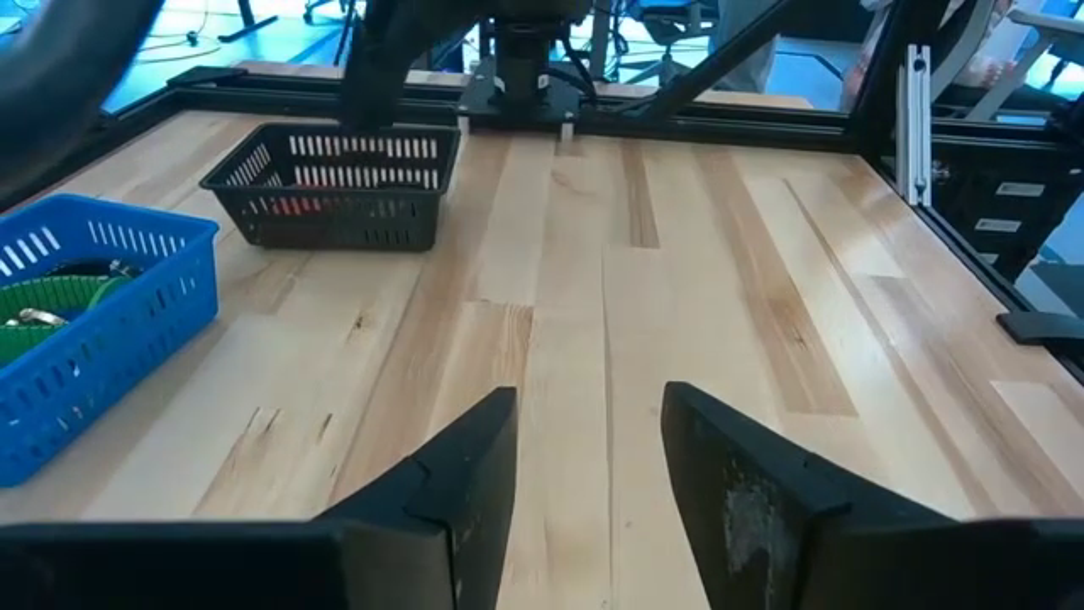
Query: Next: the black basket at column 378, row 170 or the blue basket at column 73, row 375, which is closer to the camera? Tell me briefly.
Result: Closer: the blue basket
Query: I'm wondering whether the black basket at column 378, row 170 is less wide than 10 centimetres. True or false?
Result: False.
